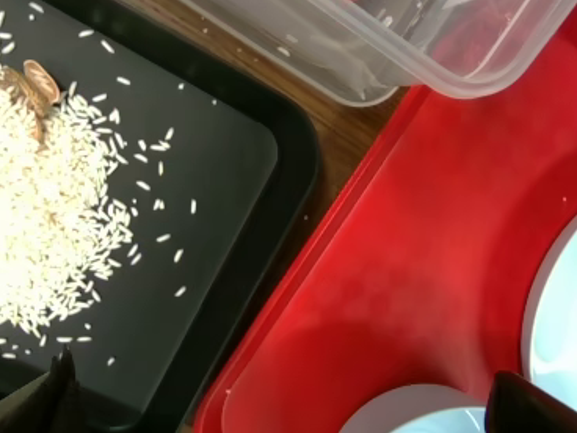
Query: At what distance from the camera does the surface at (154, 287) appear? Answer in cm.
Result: Approx. 23.7 cm
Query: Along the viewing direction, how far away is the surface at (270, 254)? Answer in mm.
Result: Approx. 203 mm
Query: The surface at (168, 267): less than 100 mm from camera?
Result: No
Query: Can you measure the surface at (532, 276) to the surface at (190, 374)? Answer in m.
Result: Approx. 0.184 m
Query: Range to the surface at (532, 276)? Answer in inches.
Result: Approx. 10.7 in
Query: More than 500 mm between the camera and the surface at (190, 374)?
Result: No
